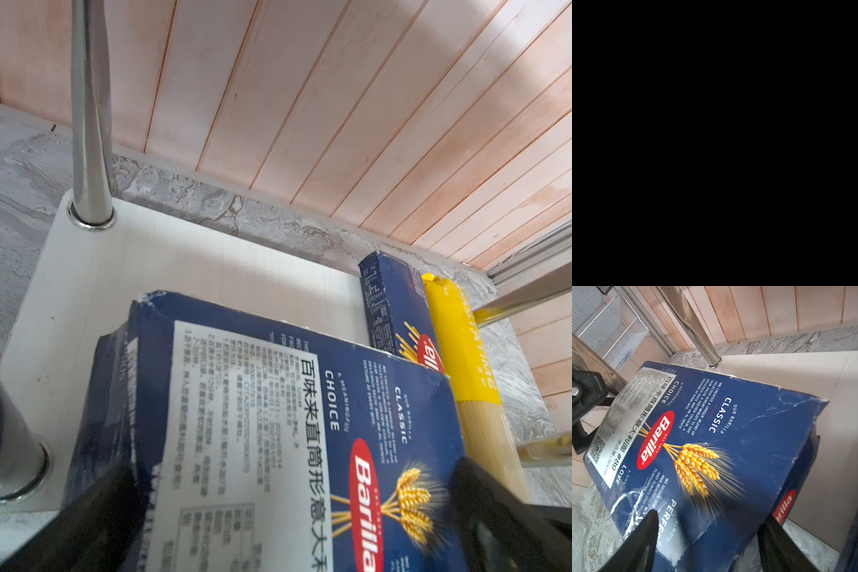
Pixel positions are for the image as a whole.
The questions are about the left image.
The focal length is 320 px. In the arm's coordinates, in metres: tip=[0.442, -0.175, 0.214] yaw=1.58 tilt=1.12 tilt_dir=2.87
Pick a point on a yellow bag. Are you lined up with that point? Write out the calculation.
Yellow bag: pixel (462, 347)
Going straight down, the gripper lands at: (265, 486)
Offset right in the picture ≈ 0.291 m
Offset up in the picture ≈ 0.147 m
Picture right, in the arm's axes = (cos(yaw), sin(yaw)) = (cos(1.58), sin(1.58)) = (-0.009, 1.000)
Picture up, in the arm's axes = (-sin(yaw), cos(yaw)) = (-1.000, -0.009)
Move = offset right · picture right + offset up · picture up = 0.291 · (-0.009, 1.000) + 0.147 · (-1.000, -0.009) = (-0.150, 0.290) m
Target = tip + move = (0.442, -0.175) + (-0.150, 0.290) = (0.292, 0.115) m
Distance to move = √((-0.150)² + 0.290²) = 0.326 m
Lined up (within 0.02 m)? 0.326 ≥ 0.02, so no
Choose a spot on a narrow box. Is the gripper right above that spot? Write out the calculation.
Narrow box: pixel (389, 306)
Going straight down, the gripper lands at: (265, 486)
Offset right in the picture ≈ 0.169 m
Offset up in the picture ≈ 0.157 m
Picture right, in the arm's axes = (cos(yaw), sin(yaw)) = (cos(1.58), sin(1.58)) = (-0.009, 1.000)
Picture up, in the arm's axes = (-sin(yaw), cos(yaw)) = (-1.000, -0.009)
Move = offset right · picture right + offset up · picture up = 0.169 · (-0.009, 1.000) + 0.157 · (-1.000, -0.009) = (-0.159, 0.168) m
Target = tip + move = (0.442, -0.175) + (-0.159, 0.168) = (0.283, -0.007) m
Distance to move = √((-0.159)² + 0.168²) = 0.231 m
Lined up (within 0.02 m)? 0.231 ≥ 0.02, so no
